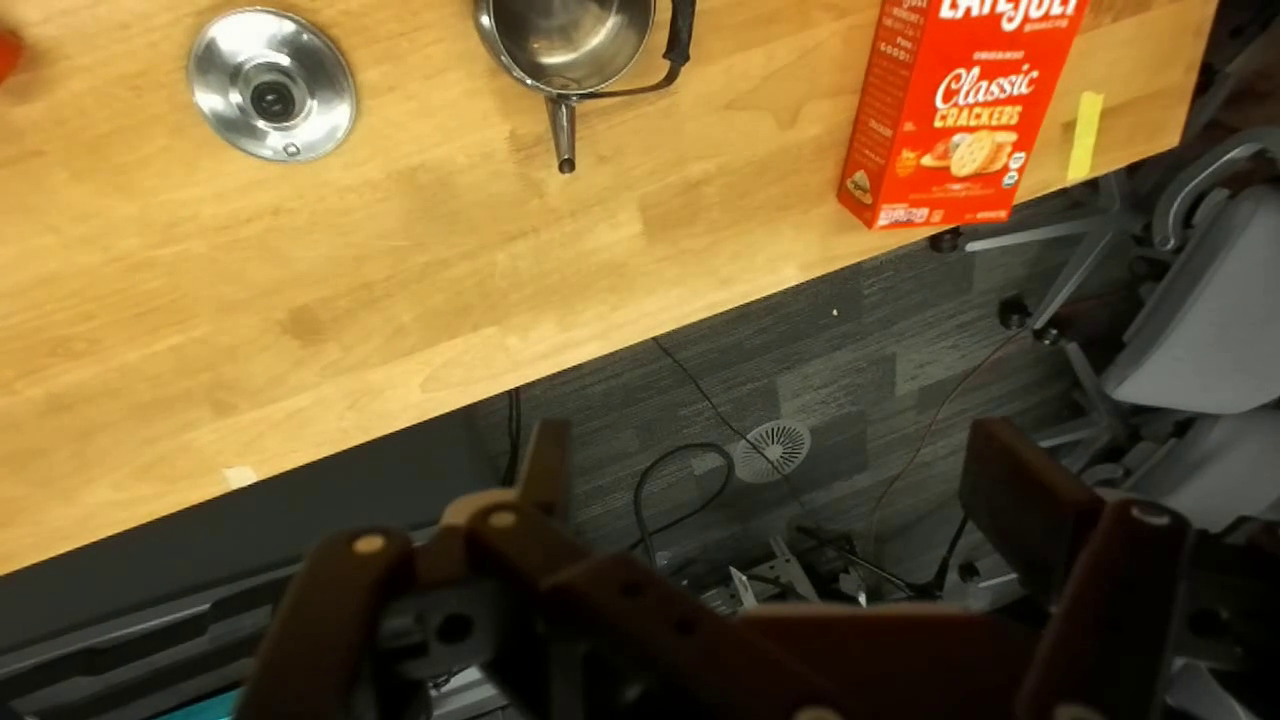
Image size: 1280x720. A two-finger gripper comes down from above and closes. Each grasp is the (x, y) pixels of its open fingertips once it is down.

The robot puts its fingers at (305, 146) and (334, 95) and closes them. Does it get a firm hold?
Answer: No

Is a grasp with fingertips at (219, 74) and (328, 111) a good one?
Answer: Yes

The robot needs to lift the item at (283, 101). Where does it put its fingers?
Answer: [[238, 68], [311, 120]]

